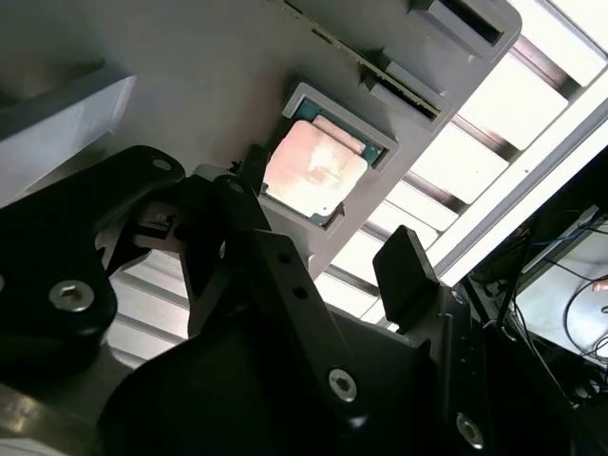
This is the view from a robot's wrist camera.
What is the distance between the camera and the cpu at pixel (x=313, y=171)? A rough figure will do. It's 19 centimeters away.
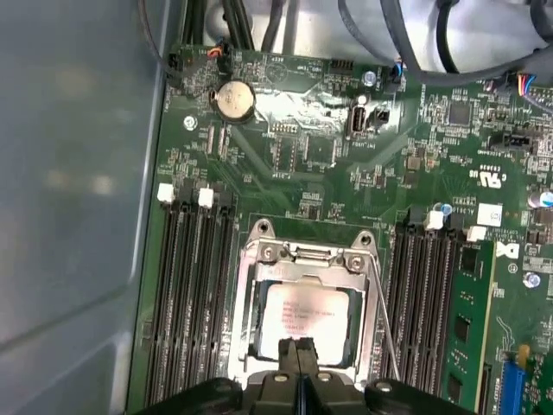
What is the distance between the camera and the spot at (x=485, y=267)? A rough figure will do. It's 16 centimeters away.
